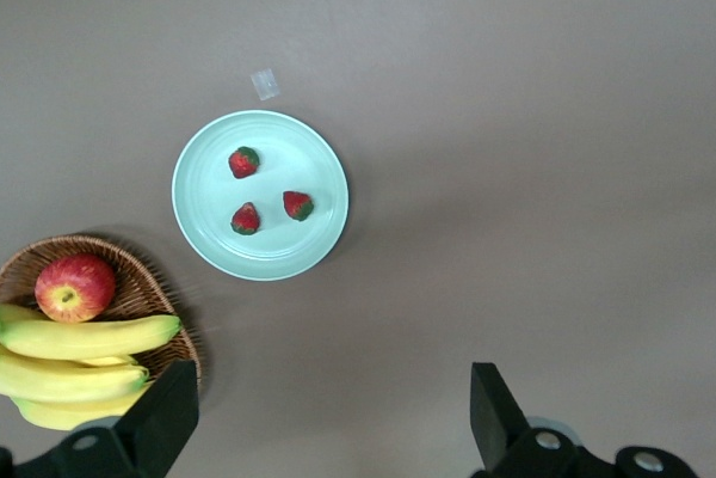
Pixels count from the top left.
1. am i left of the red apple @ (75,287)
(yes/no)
No.
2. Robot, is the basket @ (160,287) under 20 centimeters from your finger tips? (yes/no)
No.
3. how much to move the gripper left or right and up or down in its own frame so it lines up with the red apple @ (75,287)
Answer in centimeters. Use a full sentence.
Move the gripper 30 centimeters to the left and 6 centimeters down.
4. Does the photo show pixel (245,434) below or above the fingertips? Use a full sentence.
In the photo, pixel (245,434) is below the fingertips.
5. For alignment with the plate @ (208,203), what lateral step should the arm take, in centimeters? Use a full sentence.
For the fingers to line up with the plate @ (208,203), the hand should shift 17 centimeters to the left.
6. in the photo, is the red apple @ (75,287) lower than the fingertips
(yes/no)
No.
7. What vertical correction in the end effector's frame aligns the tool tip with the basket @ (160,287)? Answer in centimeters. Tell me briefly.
Shift 7 centimeters down.
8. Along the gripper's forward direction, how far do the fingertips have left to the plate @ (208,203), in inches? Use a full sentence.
The axial distance from the jaws to the plate @ (208,203) is 15 inches.
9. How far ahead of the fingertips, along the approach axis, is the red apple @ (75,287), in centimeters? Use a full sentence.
Counting only the direction the gripper points, the red apple @ (75,287) is ahead of the jaw tips by 32 centimeters.
